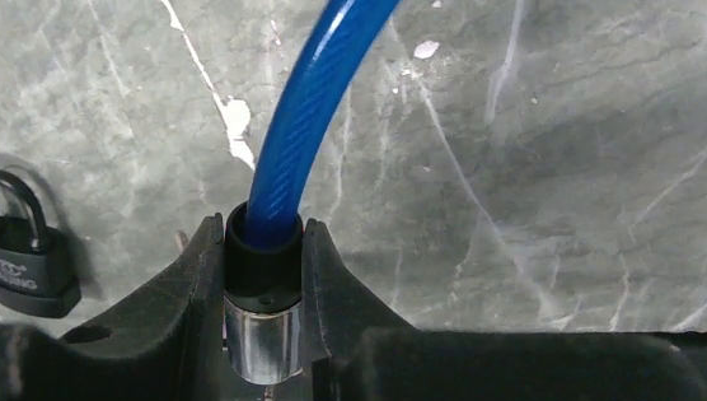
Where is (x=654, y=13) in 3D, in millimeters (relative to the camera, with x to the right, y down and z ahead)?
(82, -52, 158)

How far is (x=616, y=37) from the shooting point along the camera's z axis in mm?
164

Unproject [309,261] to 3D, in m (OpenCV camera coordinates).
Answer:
(-0.009, 0.012, 0.108)

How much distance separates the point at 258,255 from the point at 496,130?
0.107 meters

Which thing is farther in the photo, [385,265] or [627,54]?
[385,265]

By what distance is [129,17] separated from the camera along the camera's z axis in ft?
0.652

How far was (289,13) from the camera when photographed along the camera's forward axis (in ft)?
0.600

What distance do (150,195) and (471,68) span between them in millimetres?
160

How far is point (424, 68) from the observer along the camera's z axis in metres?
0.184

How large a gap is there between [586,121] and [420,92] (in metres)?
0.053

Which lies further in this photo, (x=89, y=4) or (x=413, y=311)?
(x=413, y=311)

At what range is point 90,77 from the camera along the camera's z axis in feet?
0.726

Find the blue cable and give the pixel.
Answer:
(340,49)

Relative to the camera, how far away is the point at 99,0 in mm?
198

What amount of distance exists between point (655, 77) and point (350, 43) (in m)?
0.117

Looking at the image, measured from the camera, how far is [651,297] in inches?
8.58

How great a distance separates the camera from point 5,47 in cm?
22.3

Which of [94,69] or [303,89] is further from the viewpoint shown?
[94,69]
